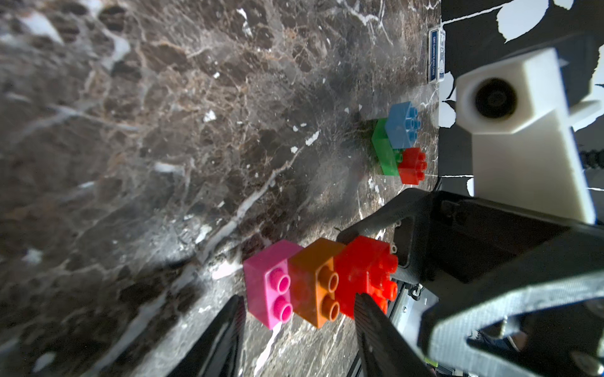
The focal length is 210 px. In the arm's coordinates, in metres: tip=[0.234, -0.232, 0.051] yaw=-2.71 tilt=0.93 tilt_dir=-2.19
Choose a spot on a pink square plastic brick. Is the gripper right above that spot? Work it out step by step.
Pink square plastic brick: pixel (266, 287)
Spot straight below the gripper: (267, 287)
Offset right in the picture ~ -0.001 m
Offset up in the picture ~ 0.000 m
Picture right, in the arm's axes = (cos(yaw), sin(yaw)) = (cos(-2.71), sin(-2.71)) = (-0.908, -0.418)
Picture up, in the arm's axes = (-sin(yaw), cos(yaw)) = (0.418, -0.908)
Move = offset right * picture right + offset up * picture up = -0.001 * (-0.908, -0.418) + 0.000 * (0.418, -0.908) = (0.001, 0.000) m
New position = tip + move = (0.234, -0.232) + (0.001, 0.000) = (0.235, -0.232) m
Length of the move = sqrt(0.001**2 + 0.000**2) = 0.001 m
Lined up (within 0.02 m)? 0.001 < 0.02, so yes
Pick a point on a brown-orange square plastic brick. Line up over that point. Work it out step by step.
Brown-orange square plastic brick: pixel (312, 282)
Spot straight below the gripper: (267, 287)
Offset right in the picture ~ 0.011 m
Offset up in the picture ~ 0.004 m
Picture right, in the arm's axes = (cos(yaw), sin(yaw)) = (cos(-2.71), sin(-2.71)) = (-0.908, -0.418)
Picture up, in the arm's axes = (-sin(yaw), cos(yaw)) = (0.418, -0.908)
Move = offset right * picture right + offset up * picture up = 0.011 * (-0.908, -0.418) + 0.004 * (0.418, -0.908) = (-0.008, -0.008) m
New position = tip + move = (0.234, -0.232) + (-0.008, -0.008) = (0.226, -0.240) m
Length of the move = sqrt((-0.008)**2 + (-0.008)**2) = 0.011 m
Already lined up (within 0.02 m)? 0.011 < 0.02, so yes
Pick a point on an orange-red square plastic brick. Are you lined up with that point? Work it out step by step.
Orange-red square plastic brick: pixel (362, 271)
Spot straight below the gripper: (267, 287)
Offset right in the picture ~ 0.024 m
Offset up in the picture ~ 0.011 m
Picture right, in the arm's axes = (cos(yaw), sin(yaw)) = (cos(-2.71), sin(-2.71)) = (-0.908, -0.418)
Picture up, in the arm's axes = (-sin(yaw), cos(yaw)) = (0.418, -0.908)
Move = offset right * picture right + offset up * picture up = 0.024 * (-0.908, -0.418) + 0.011 * (0.418, -0.908) = (-0.017, -0.020) m
New position = tip + move = (0.234, -0.232) + (-0.017, -0.020) = (0.217, -0.252) m
Length of the move = sqrt((-0.017)**2 + (-0.020)**2) = 0.026 m
Lined up (within 0.02 m)? 0.026 >= 0.02, so no
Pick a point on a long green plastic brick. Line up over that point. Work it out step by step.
Long green plastic brick: pixel (383, 150)
Spot straight below the gripper: (267, 287)
Offset right in the picture ~ 0.183 m
Offset up in the picture ~ 0.077 m
Picture right, in the arm's axes = (cos(yaw), sin(yaw)) = (cos(-2.71), sin(-2.71)) = (-0.908, -0.418)
Picture up, in the arm's axes = (-sin(yaw), cos(yaw)) = (0.418, -0.908)
Move = offset right * picture right + offset up * picture up = 0.183 * (-0.908, -0.418) + 0.077 * (0.418, -0.908) = (-0.134, -0.146) m
New position = tip + move = (0.234, -0.232) + (-0.134, -0.146) = (0.100, -0.378) m
Length of the move = sqrt((-0.134)**2 + (-0.146)**2) = 0.198 m
Already lined up (within 0.02 m)? 0.198 >= 0.02, so no
